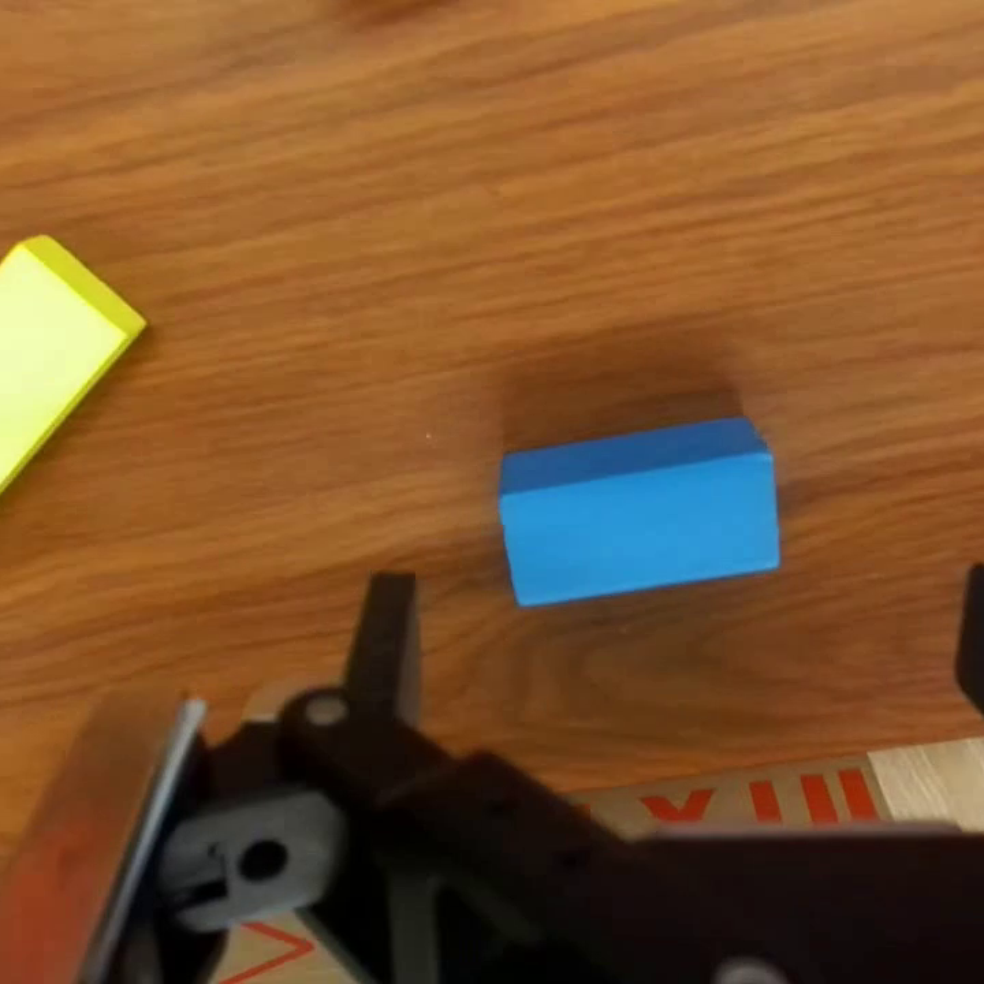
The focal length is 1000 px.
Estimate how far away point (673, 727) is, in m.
0.277
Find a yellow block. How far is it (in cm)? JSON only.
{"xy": [41, 332], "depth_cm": 22.0}
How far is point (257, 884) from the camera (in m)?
0.113
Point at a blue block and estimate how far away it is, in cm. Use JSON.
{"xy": [637, 510], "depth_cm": 21.8}
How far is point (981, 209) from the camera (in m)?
0.222
